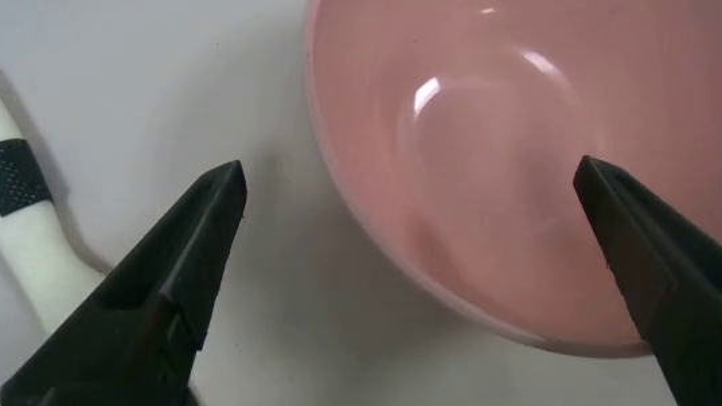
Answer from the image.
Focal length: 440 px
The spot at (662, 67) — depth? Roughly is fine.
Around 16 centimeters.

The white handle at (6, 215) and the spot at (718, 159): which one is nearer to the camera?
The spot at (718, 159).

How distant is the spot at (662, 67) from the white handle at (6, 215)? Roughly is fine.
Around 24 centimeters.

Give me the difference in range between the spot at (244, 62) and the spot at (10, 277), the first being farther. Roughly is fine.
Around 3 centimeters.

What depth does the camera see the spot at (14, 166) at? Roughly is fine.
Around 16 centimeters.

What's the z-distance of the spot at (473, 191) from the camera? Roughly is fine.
Around 18 centimeters.

